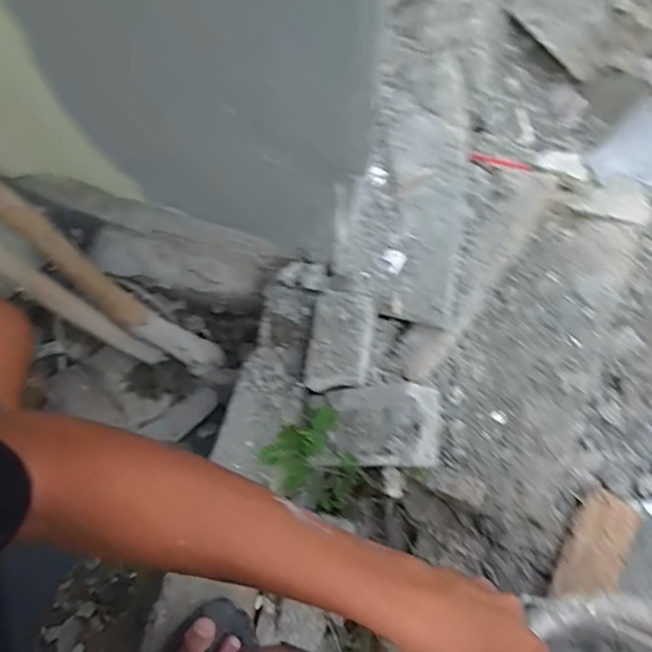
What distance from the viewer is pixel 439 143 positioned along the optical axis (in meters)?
0.778

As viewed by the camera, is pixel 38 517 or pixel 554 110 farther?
pixel 554 110

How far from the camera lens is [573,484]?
0.643 meters

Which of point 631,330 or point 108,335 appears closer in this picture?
point 631,330

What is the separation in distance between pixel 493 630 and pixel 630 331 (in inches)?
18.26

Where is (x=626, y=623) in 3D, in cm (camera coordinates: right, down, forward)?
(25.8, 25.5, 45.4)

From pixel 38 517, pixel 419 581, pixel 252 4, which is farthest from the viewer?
pixel 252 4

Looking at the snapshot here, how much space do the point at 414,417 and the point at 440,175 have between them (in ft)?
1.126

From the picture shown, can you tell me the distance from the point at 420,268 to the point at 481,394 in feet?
0.619

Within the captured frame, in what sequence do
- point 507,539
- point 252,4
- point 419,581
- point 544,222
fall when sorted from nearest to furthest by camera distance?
point 419,581
point 252,4
point 507,539
point 544,222

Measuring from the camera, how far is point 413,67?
0.845 metres

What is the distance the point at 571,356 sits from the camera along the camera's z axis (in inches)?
26.36

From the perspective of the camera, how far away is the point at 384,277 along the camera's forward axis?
756 mm

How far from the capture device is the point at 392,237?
764 mm

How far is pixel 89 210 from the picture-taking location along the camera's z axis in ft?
2.666

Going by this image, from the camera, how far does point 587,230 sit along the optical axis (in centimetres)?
73.2

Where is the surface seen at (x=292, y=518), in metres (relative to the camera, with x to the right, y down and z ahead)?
(-0.019, 0.116, 0.325)

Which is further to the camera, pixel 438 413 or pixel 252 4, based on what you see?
pixel 438 413

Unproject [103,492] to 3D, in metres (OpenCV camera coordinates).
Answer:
(-0.120, 0.091, 0.297)

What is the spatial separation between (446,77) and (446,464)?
1.802 feet

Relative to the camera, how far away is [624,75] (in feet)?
2.418

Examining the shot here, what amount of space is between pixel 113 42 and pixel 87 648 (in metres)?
0.823

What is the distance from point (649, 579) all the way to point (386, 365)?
15.62 inches
